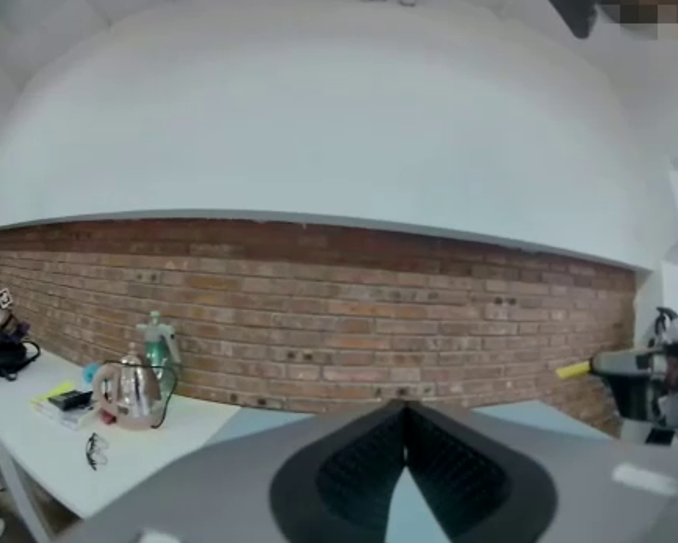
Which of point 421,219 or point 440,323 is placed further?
point 440,323

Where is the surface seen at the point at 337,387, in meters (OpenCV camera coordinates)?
(-0.019, 0.402, 0.782)

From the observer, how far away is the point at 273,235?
2.851ft

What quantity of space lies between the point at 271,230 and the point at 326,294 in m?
0.30

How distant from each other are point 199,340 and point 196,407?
0.24 meters

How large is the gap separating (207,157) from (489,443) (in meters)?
1.00

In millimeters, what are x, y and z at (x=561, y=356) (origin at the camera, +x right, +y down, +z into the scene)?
(1002, 387, 739)

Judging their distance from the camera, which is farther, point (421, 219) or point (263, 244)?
point (263, 244)

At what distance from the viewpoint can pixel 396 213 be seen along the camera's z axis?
0.72 meters

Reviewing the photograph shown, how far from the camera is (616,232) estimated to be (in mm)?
660

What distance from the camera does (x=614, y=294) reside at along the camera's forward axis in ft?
2.48

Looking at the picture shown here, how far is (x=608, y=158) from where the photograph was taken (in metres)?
0.71

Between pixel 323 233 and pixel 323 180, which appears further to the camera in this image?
pixel 323 233

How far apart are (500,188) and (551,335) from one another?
70.6 centimetres

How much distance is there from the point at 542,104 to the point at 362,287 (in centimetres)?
126.7

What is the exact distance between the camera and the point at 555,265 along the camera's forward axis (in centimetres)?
79.9

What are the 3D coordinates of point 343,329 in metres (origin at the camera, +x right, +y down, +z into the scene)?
(0.012, 0.199, 0.810)

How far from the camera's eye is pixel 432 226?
0.71 m

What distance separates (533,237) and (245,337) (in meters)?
1.11

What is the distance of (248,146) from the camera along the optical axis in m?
0.78

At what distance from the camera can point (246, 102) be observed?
0.81 m
